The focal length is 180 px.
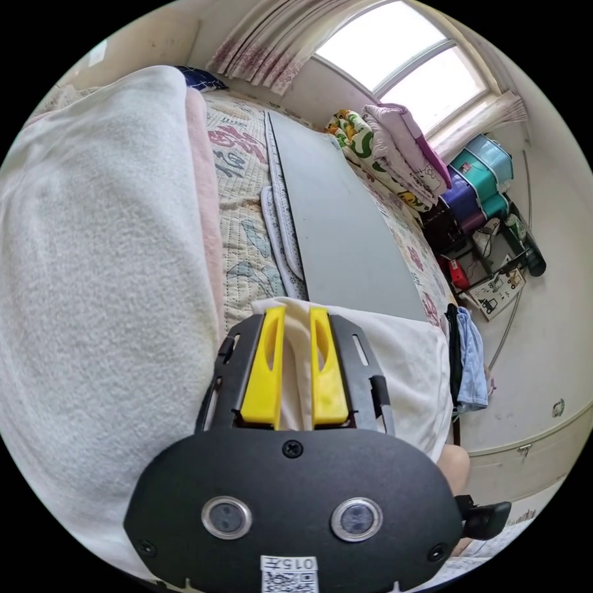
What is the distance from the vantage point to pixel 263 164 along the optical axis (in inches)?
16.57

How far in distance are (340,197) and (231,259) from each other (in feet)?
1.456

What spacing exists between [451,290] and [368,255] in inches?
80.37

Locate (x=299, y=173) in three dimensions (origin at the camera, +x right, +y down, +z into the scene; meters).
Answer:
(0.008, -0.349, 0.456)

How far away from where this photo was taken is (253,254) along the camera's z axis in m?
0.275

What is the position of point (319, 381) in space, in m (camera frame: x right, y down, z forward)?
(0.010, 0.036, 0.072)

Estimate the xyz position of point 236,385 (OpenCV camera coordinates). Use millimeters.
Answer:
(-25, 36, 68)

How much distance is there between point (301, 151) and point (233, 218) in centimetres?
51.4

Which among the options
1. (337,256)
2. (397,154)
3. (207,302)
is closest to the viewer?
(207,302)

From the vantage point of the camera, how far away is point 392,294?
43.4 centimetres

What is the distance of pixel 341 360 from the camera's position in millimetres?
81

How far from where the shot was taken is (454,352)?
56.4 cm

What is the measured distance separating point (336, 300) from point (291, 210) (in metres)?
0.200

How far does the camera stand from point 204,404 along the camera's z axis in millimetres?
60

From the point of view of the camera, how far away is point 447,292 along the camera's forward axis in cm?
103.2

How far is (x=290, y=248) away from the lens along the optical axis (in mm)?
309

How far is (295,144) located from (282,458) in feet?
2.796

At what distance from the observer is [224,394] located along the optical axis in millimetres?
64

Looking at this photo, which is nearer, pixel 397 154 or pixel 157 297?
pixel 157 297

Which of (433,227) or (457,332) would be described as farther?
(433,227)

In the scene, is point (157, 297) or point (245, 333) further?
point (245, 333)

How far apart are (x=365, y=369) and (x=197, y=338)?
0.242 feet

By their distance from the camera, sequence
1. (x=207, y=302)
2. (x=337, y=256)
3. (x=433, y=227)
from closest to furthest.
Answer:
(x=207, y=302)
(x=337, y=256)
(x=433, y=227)
